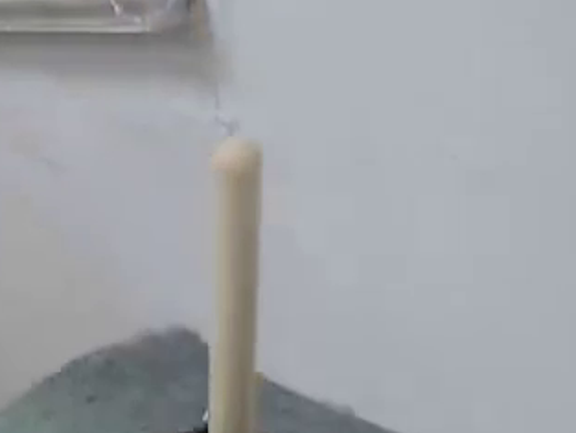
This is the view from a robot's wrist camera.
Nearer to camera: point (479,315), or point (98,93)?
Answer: Point (479,315).
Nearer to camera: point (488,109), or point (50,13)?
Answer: Point (488,109).
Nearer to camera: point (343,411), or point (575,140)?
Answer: Point (575,140).
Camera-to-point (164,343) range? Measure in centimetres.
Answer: 57.4 cm.
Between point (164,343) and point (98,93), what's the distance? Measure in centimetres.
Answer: 18.2 cm.
